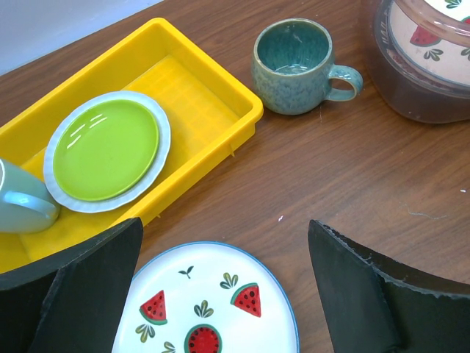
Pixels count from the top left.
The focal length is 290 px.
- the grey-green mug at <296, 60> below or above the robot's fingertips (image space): above
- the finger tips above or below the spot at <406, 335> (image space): above
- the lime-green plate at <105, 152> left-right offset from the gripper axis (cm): 17.0 left
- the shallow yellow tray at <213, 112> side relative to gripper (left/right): left
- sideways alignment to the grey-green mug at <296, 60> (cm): 9.2 right
